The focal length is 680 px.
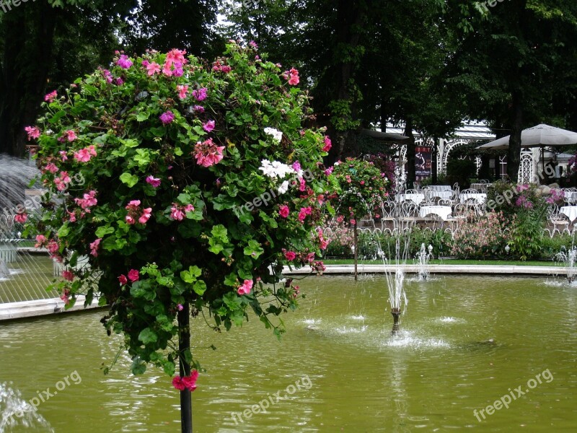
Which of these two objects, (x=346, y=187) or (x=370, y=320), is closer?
(x=370, y=320)

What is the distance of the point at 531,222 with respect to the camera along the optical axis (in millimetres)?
15062

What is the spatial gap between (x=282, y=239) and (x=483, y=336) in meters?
5.21

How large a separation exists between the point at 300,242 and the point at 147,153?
102 centimetres

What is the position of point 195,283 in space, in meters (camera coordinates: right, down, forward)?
(-0.45, 0.32, 3.28)

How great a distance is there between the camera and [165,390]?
6.07 m

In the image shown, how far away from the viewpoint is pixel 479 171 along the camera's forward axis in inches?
1597

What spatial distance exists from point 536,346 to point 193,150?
5736mm

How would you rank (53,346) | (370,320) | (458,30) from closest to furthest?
(53,346)
(370,320)
(458,30)

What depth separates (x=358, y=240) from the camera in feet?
51.4

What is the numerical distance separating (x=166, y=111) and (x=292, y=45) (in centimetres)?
2275

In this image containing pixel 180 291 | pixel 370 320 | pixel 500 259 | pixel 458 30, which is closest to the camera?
pixel 180 291

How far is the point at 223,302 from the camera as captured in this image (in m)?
3.42

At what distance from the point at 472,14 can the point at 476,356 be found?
15401mm

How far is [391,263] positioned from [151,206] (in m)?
11.5

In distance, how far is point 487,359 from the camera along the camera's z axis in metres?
7.06

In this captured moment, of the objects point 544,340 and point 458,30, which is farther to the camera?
point 458,30

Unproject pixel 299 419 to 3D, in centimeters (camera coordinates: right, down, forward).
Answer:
(9, 160, 531)

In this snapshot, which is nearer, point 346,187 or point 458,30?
point 346,187

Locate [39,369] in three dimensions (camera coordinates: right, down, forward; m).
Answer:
(-2.49, 1.53, 6.76)

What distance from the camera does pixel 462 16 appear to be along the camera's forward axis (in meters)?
20.2

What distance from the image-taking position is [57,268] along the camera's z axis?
40.9 feet

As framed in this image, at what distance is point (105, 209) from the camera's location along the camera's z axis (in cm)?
325
